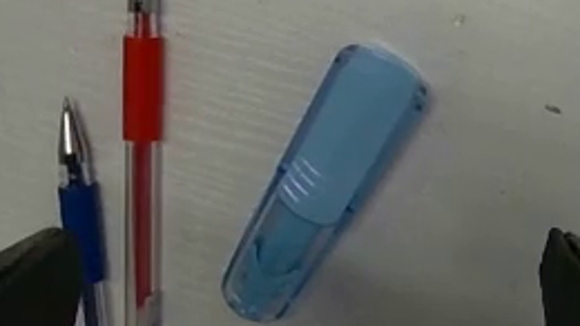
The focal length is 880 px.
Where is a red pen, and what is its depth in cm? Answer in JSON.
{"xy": [146, 188], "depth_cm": 25.3}
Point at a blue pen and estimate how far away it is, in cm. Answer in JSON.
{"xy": [97, 320], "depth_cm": 26.3}
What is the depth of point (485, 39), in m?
0.238
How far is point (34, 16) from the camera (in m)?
0.251
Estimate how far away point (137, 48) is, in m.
0.241
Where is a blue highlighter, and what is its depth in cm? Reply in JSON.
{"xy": [324, 184], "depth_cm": 23.8}
